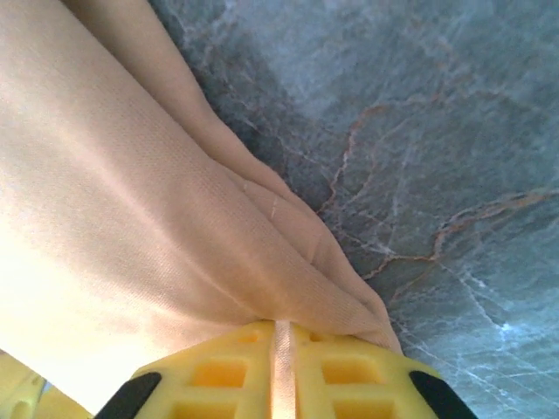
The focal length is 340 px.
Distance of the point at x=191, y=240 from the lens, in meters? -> It's about 0.070 meters away.
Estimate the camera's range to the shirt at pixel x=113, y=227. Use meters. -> It's about 0.078 meters away.
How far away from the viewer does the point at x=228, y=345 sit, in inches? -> I'd say 2.9 inches.
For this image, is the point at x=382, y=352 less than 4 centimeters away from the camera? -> no
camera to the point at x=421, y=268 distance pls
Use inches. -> Looks like 2.8 inches.
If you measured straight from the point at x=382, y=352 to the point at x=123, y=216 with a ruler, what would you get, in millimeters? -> 63 millimeters or so.
